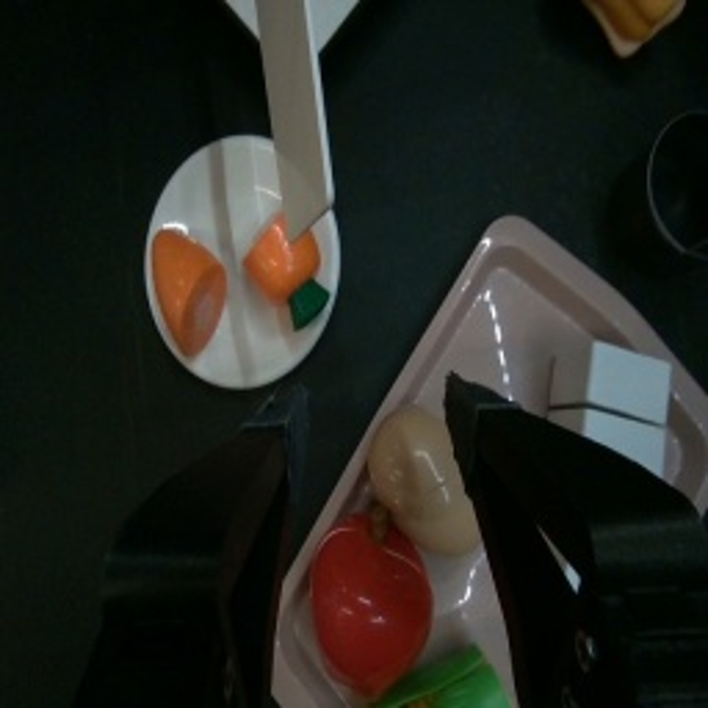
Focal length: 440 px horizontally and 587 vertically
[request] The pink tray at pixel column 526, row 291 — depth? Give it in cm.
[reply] 22.6 centimeters
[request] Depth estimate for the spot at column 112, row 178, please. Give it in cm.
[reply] 22.7 centimeters
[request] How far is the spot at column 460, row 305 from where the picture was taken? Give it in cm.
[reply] 21.9 centimeters
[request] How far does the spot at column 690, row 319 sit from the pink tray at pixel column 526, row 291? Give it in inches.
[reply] 3.5 inches
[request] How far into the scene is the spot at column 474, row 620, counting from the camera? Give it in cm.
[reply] 20.9 centimeters
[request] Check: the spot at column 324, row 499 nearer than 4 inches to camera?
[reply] no
